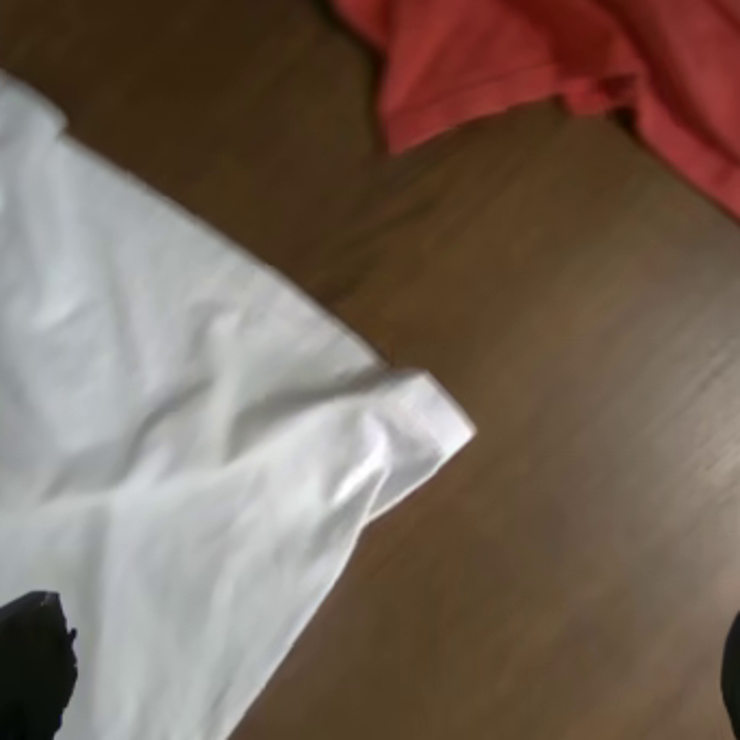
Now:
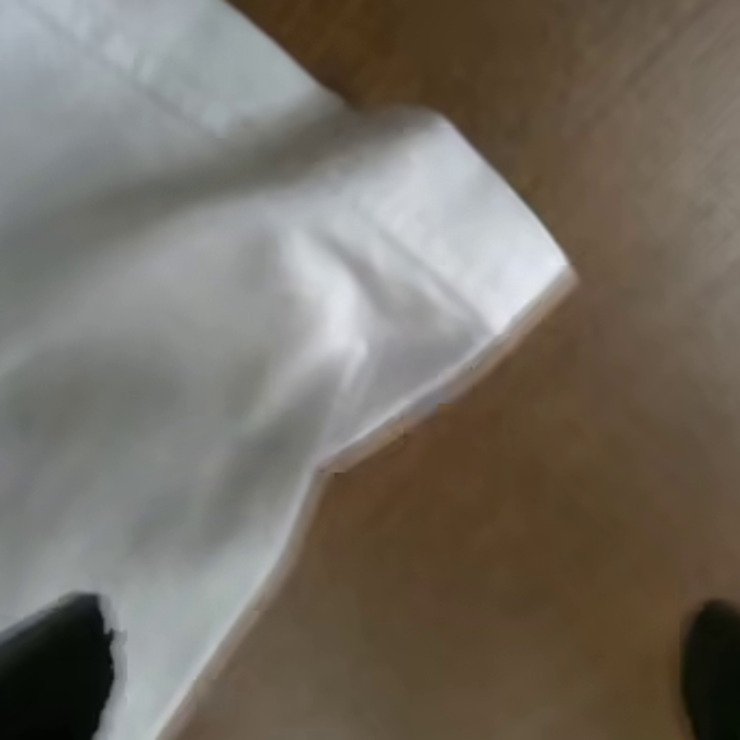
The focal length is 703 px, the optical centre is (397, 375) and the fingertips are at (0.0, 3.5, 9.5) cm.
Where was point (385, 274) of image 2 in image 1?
[400, 431]
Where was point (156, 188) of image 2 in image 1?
[308, 395]
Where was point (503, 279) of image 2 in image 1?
[446, 435]
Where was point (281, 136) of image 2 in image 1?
[361, 376]
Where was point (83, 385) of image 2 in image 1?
[259, 483]
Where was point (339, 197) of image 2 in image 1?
[383, 399]
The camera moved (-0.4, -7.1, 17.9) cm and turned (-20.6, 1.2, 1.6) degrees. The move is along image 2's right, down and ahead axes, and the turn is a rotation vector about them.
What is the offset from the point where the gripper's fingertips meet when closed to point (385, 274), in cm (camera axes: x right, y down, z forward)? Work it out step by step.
In image 1: (400, 431)
Lens distortion: small
With the camera's turn undone = (400, 431) rotated by (20.6, -1.2, -1.6) degrees = (383, 173)
Shift in y = 173 − 274 = -101 px
Pixels from centre = 173 − 375 = -202 px
Depth = (focal length × move down − pixels from centre × move ahead) ÷ shift = (703 × (-7.1) − (-202) × 17.9) ÷ (-101) = (-4991.3 − (-3615.8)) ÷ (-101) = -1375.5 ÷ (-101) = 13.6 cm
Right of the camera = (x − centre x) × depth ÷ focal length = (385 − 397) × 13.6 ÷ 703 = -0.2 cm
Down from the camera = (y − centre y) × depth ÷ focal length = (274 − 375) × 13.6 ÷ 703 = -2.0 cm
Offset = (right, down, depth) − fingertips = (-0.2, -2.0, 13.6) − (0.0, 3.5, 9.5) = (-0.2, -5.5, 4.1) cm
Between the fingers? no
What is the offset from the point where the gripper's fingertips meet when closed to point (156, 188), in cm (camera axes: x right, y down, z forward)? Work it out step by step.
In image 1: (308, 395)
Lens distortion: small
With the camera's turn undone = (308, 395) rotated by (20.6, -1.2, -1.6) degrees = (284, 136)
Shift in x = 284 − 156 = 128 px
Pixels from centre = 284 − 397 = -113 px
Depth = (focal length × move right − pixels from centre × move ahead) ÷ shift = (703 × (-0.4) − (-113) × 17.9) ÷ 128 = (-281.2 − (-2022.7)) ÷ 128 = 1741.5 ÷ 128 = 13.6 cm
Right of the camera = (x − centre x) × depth ÷ focal length = (156 − 397) × 13.6 ÷ 703 = -4.7 cm
Down from the camera = (y − centre y) × depth ÷ focal length = (188 − 375) × 13.6 ÷ 703 = -3.6 cm
Offset = (right, down, depth) − fingertips = (-4.7, -3.6, 13.6) − (0.0, 3.5, 9.5) = (-4.7, -7.1, 4.1) cm
Between the fingers? no
